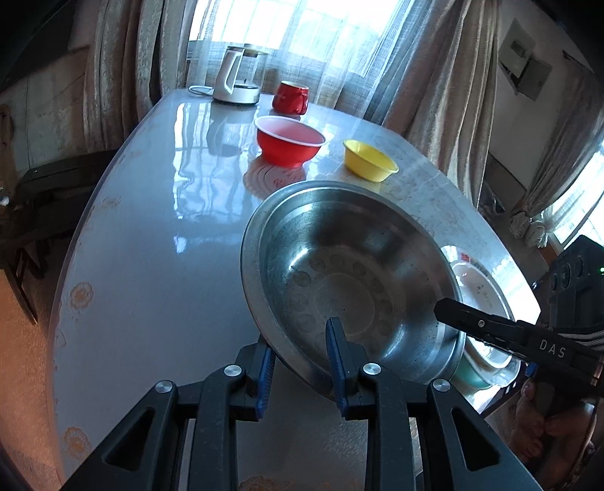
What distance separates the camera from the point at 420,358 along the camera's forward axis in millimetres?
146

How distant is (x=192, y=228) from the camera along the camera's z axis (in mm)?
208

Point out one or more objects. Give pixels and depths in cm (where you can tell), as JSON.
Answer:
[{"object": "red bowl", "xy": [289, 142], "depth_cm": 27.7}, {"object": "red mug", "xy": [291, 98], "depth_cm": 48.8}, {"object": "white kettle", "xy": [238, 77]}, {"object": "yellow bowl", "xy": [370, 161]}, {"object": "steel bowl", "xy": [351, 280], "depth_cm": 19.9}]

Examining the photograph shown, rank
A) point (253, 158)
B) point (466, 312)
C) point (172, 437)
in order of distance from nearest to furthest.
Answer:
point (172, 437) → point (466, 312) → point (253, 158)

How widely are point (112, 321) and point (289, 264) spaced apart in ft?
0.499

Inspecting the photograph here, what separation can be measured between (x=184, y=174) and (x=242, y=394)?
0.277 m

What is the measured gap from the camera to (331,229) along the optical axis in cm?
19.8

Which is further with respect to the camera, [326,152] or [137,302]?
[326,152]

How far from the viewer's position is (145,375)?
118 mm

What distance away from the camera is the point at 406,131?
3.353 feet

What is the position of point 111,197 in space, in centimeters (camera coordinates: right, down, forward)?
(-22.1, -7.7, 19.6)

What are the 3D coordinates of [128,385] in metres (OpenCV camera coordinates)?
(-0.116, 0.083, 0.108)

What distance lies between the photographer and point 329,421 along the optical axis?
0.453 ft

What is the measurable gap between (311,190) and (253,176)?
0.150m

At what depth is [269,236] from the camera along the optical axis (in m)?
0.149

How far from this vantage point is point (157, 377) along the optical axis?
0.121 meters

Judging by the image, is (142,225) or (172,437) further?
(142,225)

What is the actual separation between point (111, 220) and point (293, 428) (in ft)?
0.834
